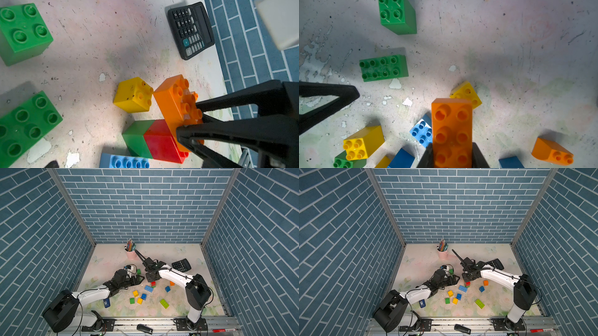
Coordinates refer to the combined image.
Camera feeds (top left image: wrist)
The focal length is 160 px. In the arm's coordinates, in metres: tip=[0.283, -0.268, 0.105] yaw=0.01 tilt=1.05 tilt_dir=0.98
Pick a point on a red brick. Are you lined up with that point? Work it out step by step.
Red brick: pixel (164, 141)
Where the gripper would land if lowered vertically: (65, 149)
Gap right in the image ≈ 0.075 m
Gap up in the image ≈ 0.006 m
Image right, in the arm's axes = (cos(yaw), sin(yaw)) = (cos(0.01), sin(0.01)) = (1.000, 0.010)
Image up, in the arm's axes = (-sin(yaw), cos(yaw)) = (-0.010, 1.000)
Move = gap right × image right + gap up × image up = 0.075 × (1.000, 0.010) + 0.006 × (-0.010, 1.000) = (0.075, 0.007) m
Target = tip + move = (0.283, -0.268) + (0.075, 0.007) = (0.358, -0.261) m
Distance to move = √(0.075² + 0.007²) = 0.075 m
Lined up (within 0.02 m)? 0.075 ≥ 0.02, so no
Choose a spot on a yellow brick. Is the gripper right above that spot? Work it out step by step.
Yellow brick: pixel (133, 96)
Where the gripper would land if lowered vertically: (65, 149)
Gap right in the image ≈ 0.059 m
Gap up in the image ≈ 0.052 m
Image right, in the arm's axes = (cos(yaw), sin(yaw)) = (cos(0.01), sin(0.01)) = (1.000, 0.010)
Image up, in the arm's axes = (-sin(yaw), cos(yaw)) = (-0.010, 1.000)
Move = gap right × image right + gap up × image up = 0.059 × (1.000, 0.010) + 0.052 × (-0.010, 1.000) = (0.058, 0.053) m
Target = tip + move = (0.283, -0.268) + (0.058, 0.053) = (0.341, -0.215) m
Distance to move = √(0.058² + 0.053²) = 0.079 m
Lined up (within 0.02 m)? 0.079 ≥ 0.02, so no
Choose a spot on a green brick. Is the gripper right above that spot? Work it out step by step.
Green brick: pixel (136, 141)
Where the gripper would land if lowered vertically: (65, 149)
Gap right in the image ≈ 0.078 m
Gap up in the image ≈ 0.004 m
Image right, in the arm's axes = (cos(yaw), sin(yaw)) = (cos(0.01), sin(0.01)) = (1.000, 0.010)
Image up, in the arm's axes = (-sin(yaw), cos(yaw)) = (-0.010, 1.000)
Move = gap right × image right + gap up × image up = 0.078 × (1.000, 0.010) + 0.004 × (-0.010, 1.000) = (0.078, 0.005) m
Target = tip + move = (0.283, -0.268) + (0.078, 0.005) = (0.361, -0.263) m
Distance to move = √(0.078² + 0.005²) = 0.078 m
Lined up (within 0.02 m)? 0.078 ≥ 0.02, so no
